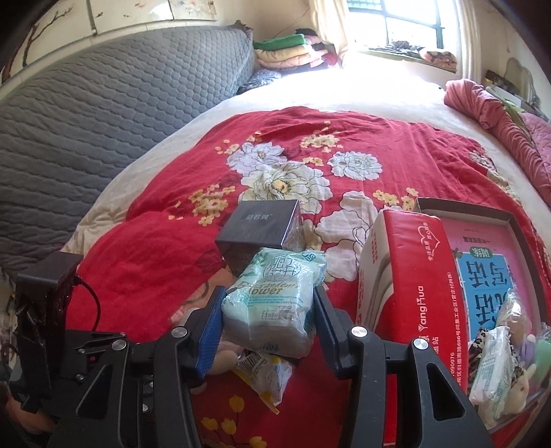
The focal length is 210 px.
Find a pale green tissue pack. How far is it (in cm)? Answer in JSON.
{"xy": [268, 313], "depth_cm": 10.1}
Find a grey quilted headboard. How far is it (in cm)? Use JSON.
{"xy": [119, 115], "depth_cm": 51.1}
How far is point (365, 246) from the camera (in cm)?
19.2
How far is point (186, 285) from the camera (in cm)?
25.3
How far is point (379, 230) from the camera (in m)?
0.158
